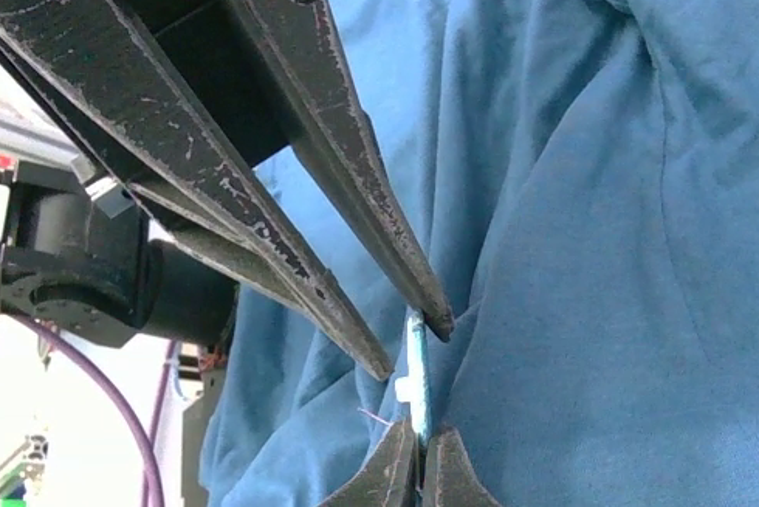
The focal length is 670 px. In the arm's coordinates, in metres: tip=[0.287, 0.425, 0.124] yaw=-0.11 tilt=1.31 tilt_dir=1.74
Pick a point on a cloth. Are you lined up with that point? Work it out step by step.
Cloth: pixel (745, 186)
Going straight down, the gripper lands at: (640, 481)
Gap right in the image ~ 0.041 m
Gap up in the image ~ 0.091 m
Image right, in the arm's axes = (cos(yaw), sin(yaw)) = (cos(-0.11), sin(-0.11)) = (0.994, -0.110)
Image up, in the arm's axes = (-sin(yaw), cos(yaw)) = (0.110, 0.994)
Move = gap right * image right + gap up * image up = 0.041 * (0.994, -0.110) + 0.091 * (0.110, 0.994) = (0.051, 0.086) m
New position = tip + move = (0.287, 0.425) + (0.051, 0.086) = (0.338, 0.511) m
Distance to move = sqrt(0.051**2 + 0.086**2) = 0.100 m
Lined up (within 0.02 m)? 0.100 >= 0.02, so no
